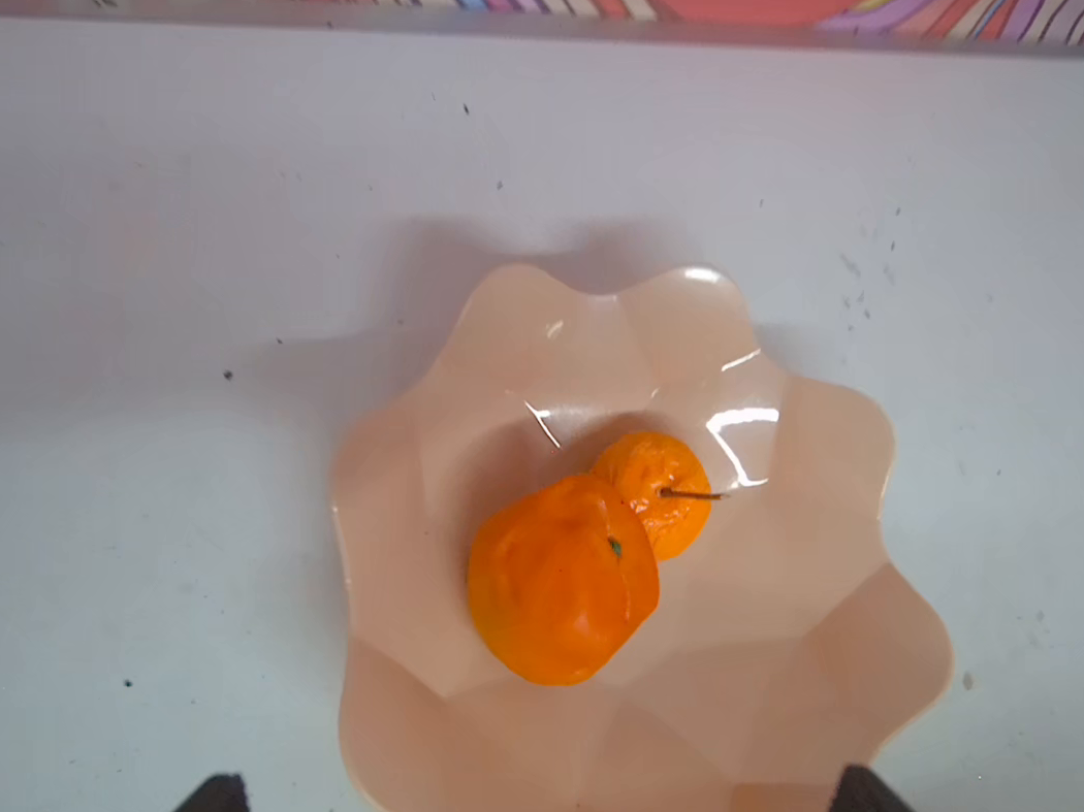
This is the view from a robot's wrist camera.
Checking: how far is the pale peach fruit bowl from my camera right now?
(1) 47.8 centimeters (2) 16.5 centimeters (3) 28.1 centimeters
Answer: (3)
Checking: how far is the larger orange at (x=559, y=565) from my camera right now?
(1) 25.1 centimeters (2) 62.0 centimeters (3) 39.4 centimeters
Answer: (1)
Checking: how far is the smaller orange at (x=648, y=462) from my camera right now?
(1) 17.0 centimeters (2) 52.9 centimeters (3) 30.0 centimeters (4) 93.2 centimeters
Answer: (3)
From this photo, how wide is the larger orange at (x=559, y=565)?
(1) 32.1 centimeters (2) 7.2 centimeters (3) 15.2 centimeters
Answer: (2)
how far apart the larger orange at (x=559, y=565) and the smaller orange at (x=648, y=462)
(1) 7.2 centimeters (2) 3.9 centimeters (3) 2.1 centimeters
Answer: (1)
